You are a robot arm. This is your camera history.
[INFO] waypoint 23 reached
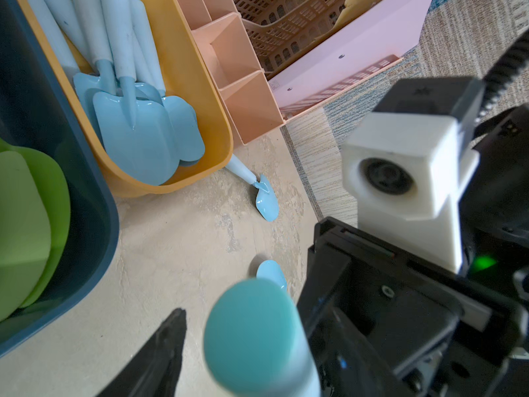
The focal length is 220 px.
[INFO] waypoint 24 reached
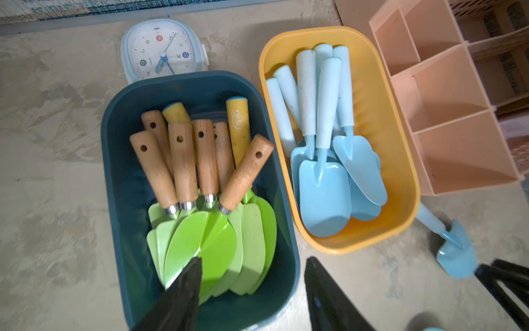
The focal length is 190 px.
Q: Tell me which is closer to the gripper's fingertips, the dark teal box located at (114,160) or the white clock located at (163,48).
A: the dark teal box
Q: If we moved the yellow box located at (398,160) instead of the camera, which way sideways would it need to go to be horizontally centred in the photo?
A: left
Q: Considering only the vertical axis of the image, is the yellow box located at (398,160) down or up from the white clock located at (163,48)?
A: down
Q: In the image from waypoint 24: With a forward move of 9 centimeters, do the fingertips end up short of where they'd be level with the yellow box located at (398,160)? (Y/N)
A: Y
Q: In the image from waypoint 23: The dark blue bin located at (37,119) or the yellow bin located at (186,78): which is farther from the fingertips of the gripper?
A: the yellow bin
